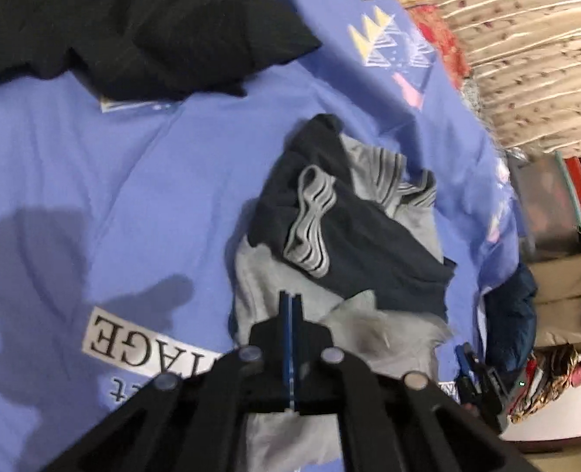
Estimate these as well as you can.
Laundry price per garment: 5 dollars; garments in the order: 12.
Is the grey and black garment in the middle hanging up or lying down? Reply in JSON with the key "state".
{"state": "lying down"}
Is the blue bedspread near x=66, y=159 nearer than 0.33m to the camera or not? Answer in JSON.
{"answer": true}
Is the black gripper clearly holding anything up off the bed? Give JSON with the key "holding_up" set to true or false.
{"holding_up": false}
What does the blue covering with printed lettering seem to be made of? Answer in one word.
Fabric
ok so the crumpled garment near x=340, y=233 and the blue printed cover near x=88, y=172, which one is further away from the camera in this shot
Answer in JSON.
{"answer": "crumpled garment"}
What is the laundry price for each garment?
5 dollars
